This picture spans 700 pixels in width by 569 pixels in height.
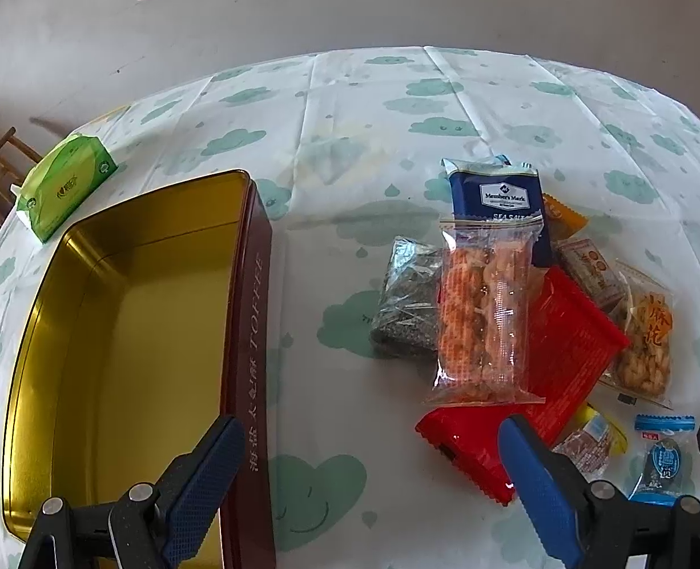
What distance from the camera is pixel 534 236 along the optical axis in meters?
0.155

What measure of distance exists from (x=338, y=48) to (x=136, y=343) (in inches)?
44.69

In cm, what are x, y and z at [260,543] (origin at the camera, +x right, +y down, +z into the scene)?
(-4.1, 11.1, 11.9)

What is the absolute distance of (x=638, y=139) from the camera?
30.0cm

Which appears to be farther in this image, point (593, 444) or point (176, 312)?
point (176, 312)

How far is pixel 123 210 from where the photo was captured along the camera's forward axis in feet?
0.725

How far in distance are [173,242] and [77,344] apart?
0.114 metres

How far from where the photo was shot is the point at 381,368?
18.0 centimetres

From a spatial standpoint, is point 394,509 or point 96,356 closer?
point 394,509

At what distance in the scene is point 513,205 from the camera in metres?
0.181

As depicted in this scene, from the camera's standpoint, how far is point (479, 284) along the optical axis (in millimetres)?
150

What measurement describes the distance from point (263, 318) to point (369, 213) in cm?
10.5

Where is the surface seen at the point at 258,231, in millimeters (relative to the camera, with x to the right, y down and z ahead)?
(-56, -33, 210)

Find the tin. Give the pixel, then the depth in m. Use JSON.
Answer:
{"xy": [254, 368], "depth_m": 0.166}

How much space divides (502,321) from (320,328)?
10.1 cm

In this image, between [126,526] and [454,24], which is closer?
[126,526]

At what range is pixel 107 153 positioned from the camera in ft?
1.073

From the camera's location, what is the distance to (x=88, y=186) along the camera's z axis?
0.323 m

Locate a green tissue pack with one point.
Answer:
[66, 185]

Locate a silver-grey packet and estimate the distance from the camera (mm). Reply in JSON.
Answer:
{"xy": [409, 300], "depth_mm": 170}
